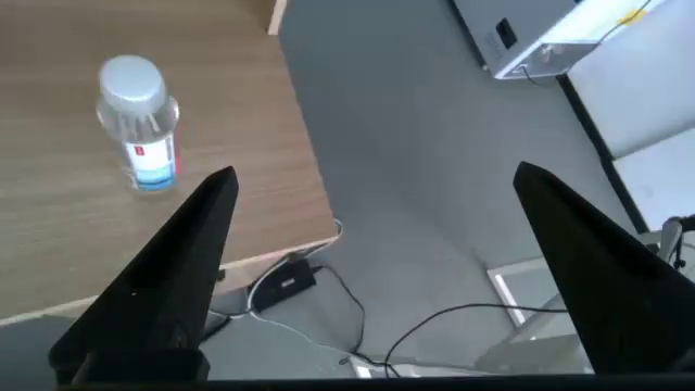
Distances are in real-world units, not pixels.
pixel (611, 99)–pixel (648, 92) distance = 17 cm.
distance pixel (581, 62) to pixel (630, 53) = 24 cm.
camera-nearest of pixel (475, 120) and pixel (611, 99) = Pixel (475, 120).
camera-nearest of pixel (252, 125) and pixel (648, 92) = Pixel (252, 125).
